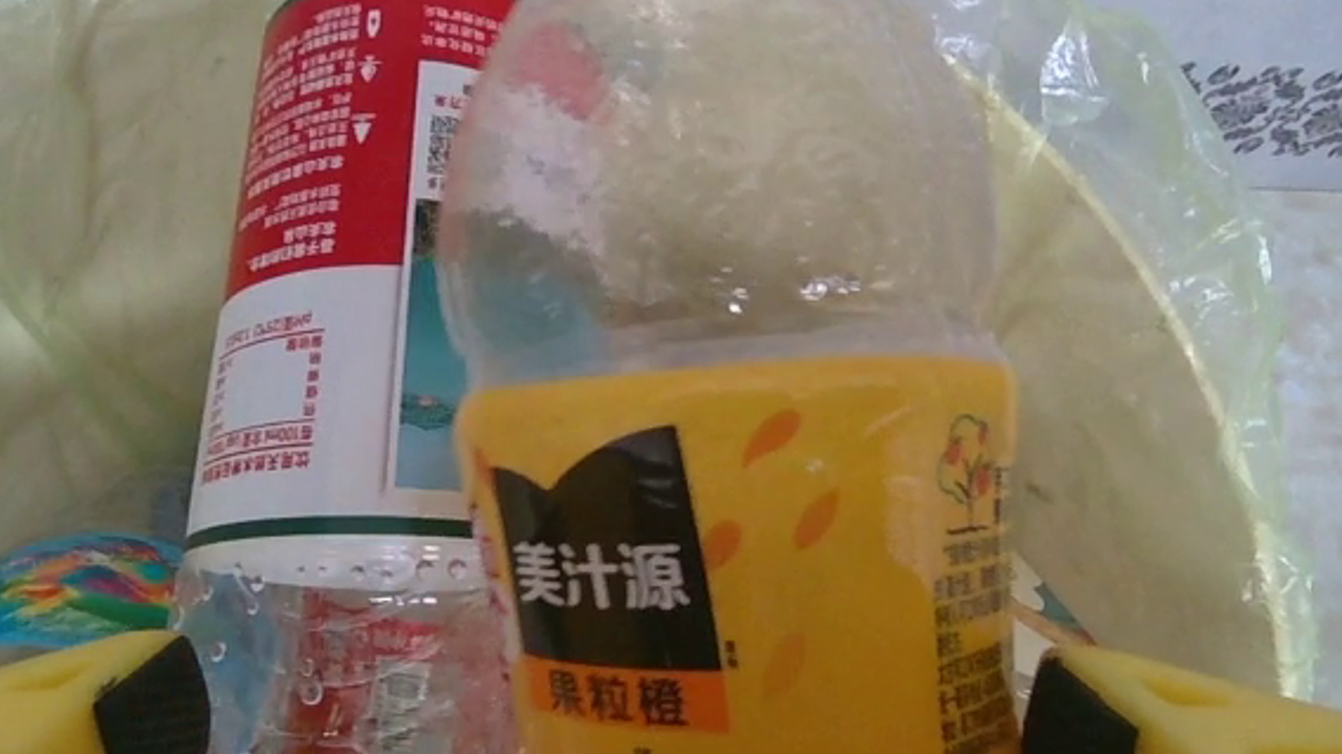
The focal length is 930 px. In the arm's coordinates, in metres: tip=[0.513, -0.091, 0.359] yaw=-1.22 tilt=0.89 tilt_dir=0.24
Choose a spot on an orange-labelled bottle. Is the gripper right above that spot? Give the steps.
Orange-labelled bottle: pixel (743, 481)
Where the gripper would land: (616, 685)
Offset right in the picture: about 0.005 m
Offset up in the picture: about 0.014 m
Picture right, in the arm's axes = (cos(yaw), sin(yaw)) = (cos(-1.22), sin(-1.22)) = (0.344, -0.939)
Picture up, in the arm's axes = (-sin(yaw), cos(yaw)) = (0.939, 0.344)
Move = offset right * picture right + offset up * picture up = 0.005 * (0.344, -0.939) + 0.014 * (0.939, 0.344) = (0.015, 0.000) m
Target = tip + move = (0.513, -0.091) + (0.015, 0.000) = (0.528, -0.091) m
Length of the move = sqrt(0.015^2 + 0.000^2) = 0.015 m
Lined up (within 0.02 m)? 0.015 < 0.02, so yes
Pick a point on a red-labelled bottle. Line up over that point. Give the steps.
Red-labelled bottle: pixel (341, 244)
Where the gripper would land: (616, 685)
Offset right in the picture: about -0.038 m
Offset up in the picture: about 0.060 m
Picture right, in the arm's axes = (cos(yaw), sin(yaw)) = (cos(-1.22), sin(-1.22)) = (0.344, -0.939)
Picture up, in the arm's axes = (-sin(yaw), cos(yaw)) = (0.939, 0.344)
Move = offset right * picture right + offset up * picture up = -0.038 * (0.344, -0.939) + 0.060 * (0.939, 0.344) = (0.043, 0.056) m
Target = tip + move = (0.513, -0.091) + (0.043, 0.056) = (0.556, -0.035) m
Length of the move = sqrt(0.043^2 + 0.056^2) = 0.071 m
Already lined up (within 0.02 m)? 0.071 >= 0.02, so no
